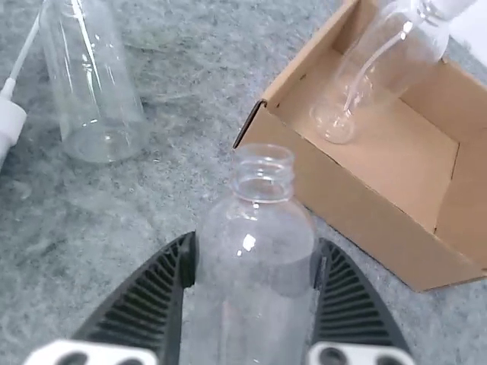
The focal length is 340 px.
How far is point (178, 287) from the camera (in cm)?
10.6
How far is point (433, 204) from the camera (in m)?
0.262
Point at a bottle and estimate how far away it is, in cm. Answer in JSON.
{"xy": [405, 41], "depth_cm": 18.5}
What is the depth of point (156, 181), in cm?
20.0
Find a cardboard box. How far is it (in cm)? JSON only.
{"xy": [401, 190], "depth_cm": 25.9}
